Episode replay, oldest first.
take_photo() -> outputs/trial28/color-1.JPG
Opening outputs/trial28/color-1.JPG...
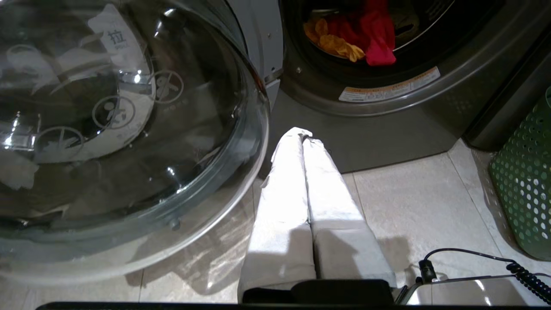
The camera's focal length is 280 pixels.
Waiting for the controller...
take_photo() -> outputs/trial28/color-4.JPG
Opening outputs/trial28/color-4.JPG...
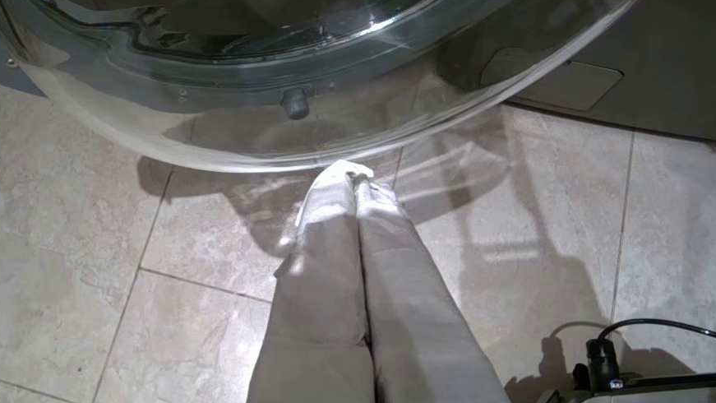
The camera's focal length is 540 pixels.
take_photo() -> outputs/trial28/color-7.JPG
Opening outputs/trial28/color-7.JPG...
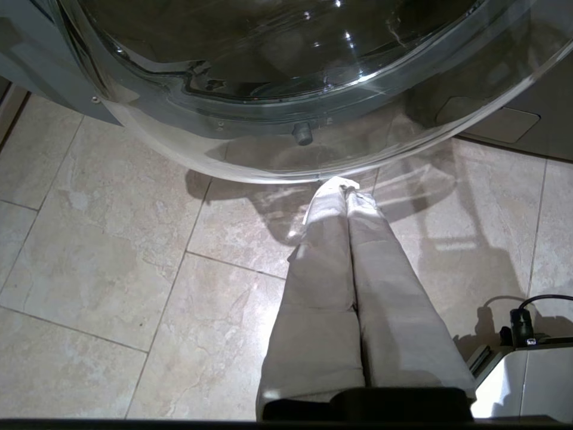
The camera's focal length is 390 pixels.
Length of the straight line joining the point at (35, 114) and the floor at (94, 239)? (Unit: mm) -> 337
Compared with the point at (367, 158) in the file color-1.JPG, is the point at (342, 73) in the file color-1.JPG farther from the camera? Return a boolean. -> False
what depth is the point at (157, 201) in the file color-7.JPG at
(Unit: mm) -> 817
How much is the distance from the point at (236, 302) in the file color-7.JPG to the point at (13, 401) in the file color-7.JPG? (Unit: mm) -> 439
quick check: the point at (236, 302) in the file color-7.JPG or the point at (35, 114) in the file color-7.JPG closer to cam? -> point at (236, 302) in the file color-7.JPG
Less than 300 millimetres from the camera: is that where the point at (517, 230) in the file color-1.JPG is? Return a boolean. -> False
